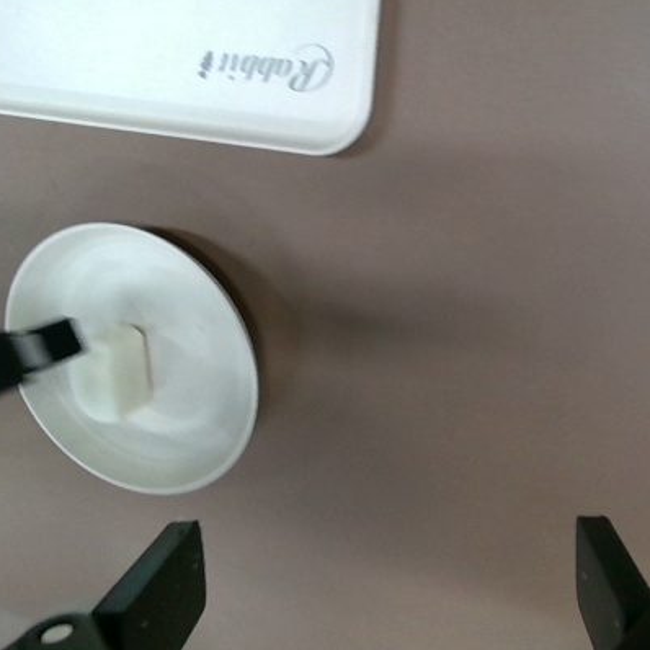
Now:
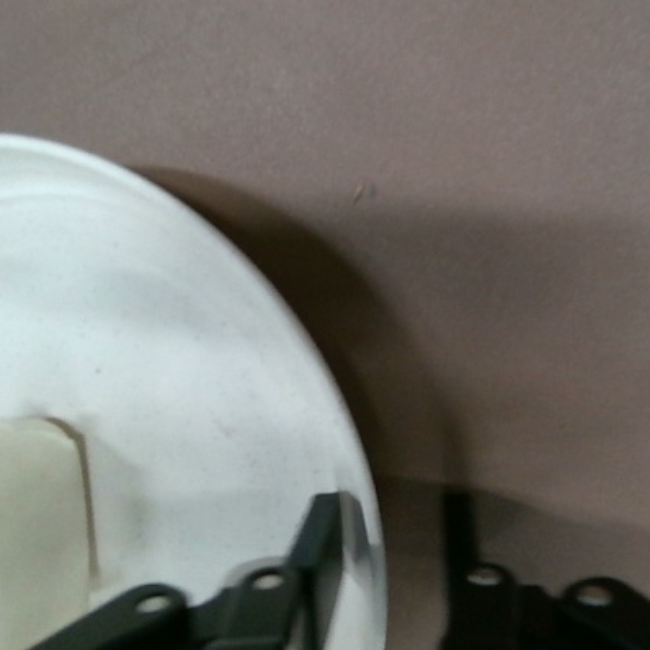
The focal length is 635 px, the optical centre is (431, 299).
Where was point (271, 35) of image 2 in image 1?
[218, 184]
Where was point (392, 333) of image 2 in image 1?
[267, 295]
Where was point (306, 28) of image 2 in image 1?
[231, 183]
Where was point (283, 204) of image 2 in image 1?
[226, 246]
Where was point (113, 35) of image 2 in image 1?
[158, 177]
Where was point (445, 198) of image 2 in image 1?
[282, 247]
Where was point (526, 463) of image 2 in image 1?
[316, 342]
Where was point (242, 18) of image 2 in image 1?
[207, 177]
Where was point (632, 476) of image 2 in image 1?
[351, 347]
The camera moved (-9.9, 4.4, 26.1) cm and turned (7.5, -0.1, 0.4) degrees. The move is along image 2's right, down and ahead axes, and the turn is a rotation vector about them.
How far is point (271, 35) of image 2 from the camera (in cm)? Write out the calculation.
In image 1: (218, 184)
Lens distortion: small
Without the rotation = (218, 184) rotated by (-7.5, 0.1, -0.4) degrees = (222, 270)
Shift in y = 270 − 35 = 235 px
Pixels from centre = 270 − 299 = -29 px
Depth = (focal length × move down − pixels from centre × move ahead) ÷ shift = (635 × 4.4 − (-29) × 26.1) ÷ 235 = (2794 − (-756.9)) ÷ 235 = 3550.9 ÷ 235 = 15.1 cm
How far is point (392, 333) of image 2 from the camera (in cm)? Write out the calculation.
In image 1: (267, 295)
Lens distortion: small
Without the rotation = (267, 295) rotated by (-7.5, 0.1, -0.4) degrees = (267, 380)
Shift in x = 267 − 392 = -125 px
Pixels from centre = 267 − 431 = -164 px
Depth = (focal length × move right − pixels from centre × move ahead) ÷ shift = (635 × (-9.9) − (-164) × 26.1) ÷ (-125) = (-6286.5 − (-4280.4)) ÷ (-125) = -2006.1 ÷ (-125) = 16.0 cm
